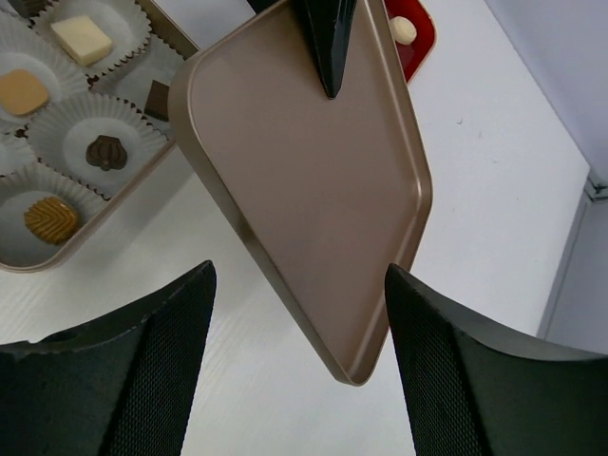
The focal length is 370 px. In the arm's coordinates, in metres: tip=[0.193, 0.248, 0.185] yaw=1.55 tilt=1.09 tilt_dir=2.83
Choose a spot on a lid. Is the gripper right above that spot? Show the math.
Lid: pixel (313, 191)
Spot straight below the gripper: (289, 272)
Gap right in the image ≈ 0.020 m
Gap up in the image ≈ 0.041 m
Image right, in the arm's axes = (cos(yaw), sin(yaw)) = (cos(1.55), sin(1.55)) = (0.021, 1.000)
Image up, in the arm's axes = (-sin(yaw), cos(yaw)) = (-1.000, 0.021)
Move = gap right × image right + gap up × image up = 0.020 × (0.021, 1.000) + 0.041 × (-1.000, 0.021) = (-0.041, 0.021) m
Target = tip + move = (0.193, 0.248) + (-0.041, 0.021) = (0.152, 0.269) m
Length of the move = √((-0.041)² + 0.021²) = 0.046 m
Lined up (within 0.02 m)? 0.046 ≥ 0.02, so no
